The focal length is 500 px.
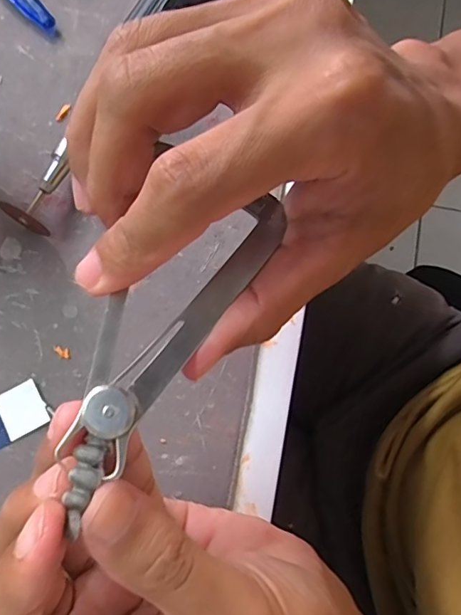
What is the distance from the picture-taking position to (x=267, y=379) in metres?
0.231

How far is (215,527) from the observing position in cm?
18.4

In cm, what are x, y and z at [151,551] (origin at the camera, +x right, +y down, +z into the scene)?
(-2.0, 6.2, 12.7)

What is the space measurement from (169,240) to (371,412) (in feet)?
1.360

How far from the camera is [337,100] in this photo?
114mm

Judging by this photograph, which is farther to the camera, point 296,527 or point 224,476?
point 296,527

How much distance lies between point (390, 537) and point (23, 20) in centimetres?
45.2

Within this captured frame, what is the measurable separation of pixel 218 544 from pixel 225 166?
0.135 m

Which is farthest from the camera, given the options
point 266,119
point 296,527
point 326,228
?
point 296,527

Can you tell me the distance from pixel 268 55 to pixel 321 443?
0.427 m

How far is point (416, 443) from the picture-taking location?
1.449 feet

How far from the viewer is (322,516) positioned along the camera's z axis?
0.456 metres

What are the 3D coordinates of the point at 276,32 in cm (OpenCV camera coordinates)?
(1.1, -6.6, 12.1)

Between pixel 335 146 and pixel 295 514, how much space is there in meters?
0.408

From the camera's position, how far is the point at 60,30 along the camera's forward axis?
0.273 m

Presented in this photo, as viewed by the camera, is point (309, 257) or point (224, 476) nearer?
point (309, 257)

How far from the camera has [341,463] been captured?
18.70 inches

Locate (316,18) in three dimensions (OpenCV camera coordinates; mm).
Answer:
(21, -69, 121)

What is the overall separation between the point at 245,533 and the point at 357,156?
13.8 centimetres

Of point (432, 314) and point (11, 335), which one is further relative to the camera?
point (432, 314)

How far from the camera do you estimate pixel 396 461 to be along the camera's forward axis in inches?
17.31

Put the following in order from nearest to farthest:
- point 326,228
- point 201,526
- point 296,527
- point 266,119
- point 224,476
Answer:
1. point 266,119
2. point 326,228
3. point 201,526
4. point 224,476
5. point 296,527

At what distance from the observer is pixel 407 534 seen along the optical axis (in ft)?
1.350
